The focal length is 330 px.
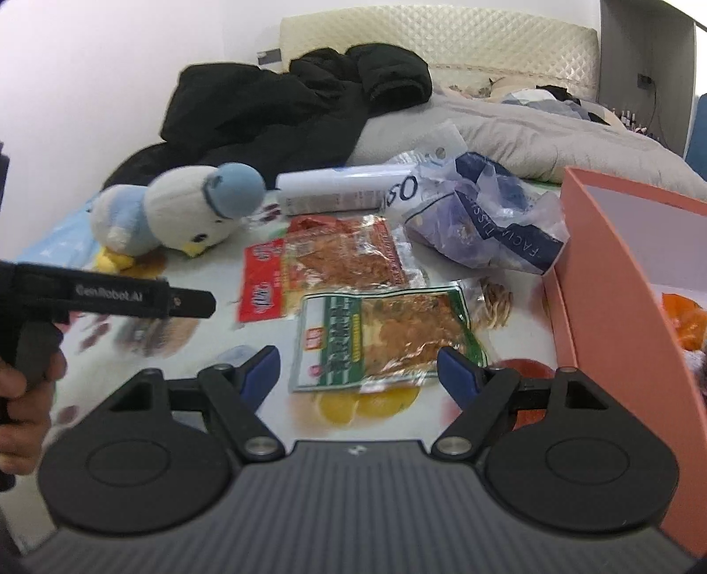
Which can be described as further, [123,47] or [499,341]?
[123,47]

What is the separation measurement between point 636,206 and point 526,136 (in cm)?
34.0

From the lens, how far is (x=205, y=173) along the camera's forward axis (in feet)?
1.087

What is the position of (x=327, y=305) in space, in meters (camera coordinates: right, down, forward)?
(-0.027, 0.028, 0.288)

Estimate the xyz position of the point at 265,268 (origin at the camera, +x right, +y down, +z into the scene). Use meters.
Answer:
(-0.096, -0.005, 0.329)

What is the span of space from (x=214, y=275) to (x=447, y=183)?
26.6 centimetres

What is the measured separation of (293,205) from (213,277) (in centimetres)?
14.3

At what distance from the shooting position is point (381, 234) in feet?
1.075

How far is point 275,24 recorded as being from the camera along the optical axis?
59.19 inches

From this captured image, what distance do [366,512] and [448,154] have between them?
0.479 metres

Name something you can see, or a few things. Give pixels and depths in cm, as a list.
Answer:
- green packet (379, 335): 25.7 cm
- white tube (335, 188): 40.7 cm

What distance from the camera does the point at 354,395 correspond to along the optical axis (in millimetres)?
217

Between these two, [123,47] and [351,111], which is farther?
[123,47]

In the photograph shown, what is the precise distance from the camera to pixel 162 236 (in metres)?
0.338

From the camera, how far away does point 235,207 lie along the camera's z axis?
33.2cm

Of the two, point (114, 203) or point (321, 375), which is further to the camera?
point (114, 203)

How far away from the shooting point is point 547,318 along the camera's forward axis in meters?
0.259

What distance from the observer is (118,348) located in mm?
255
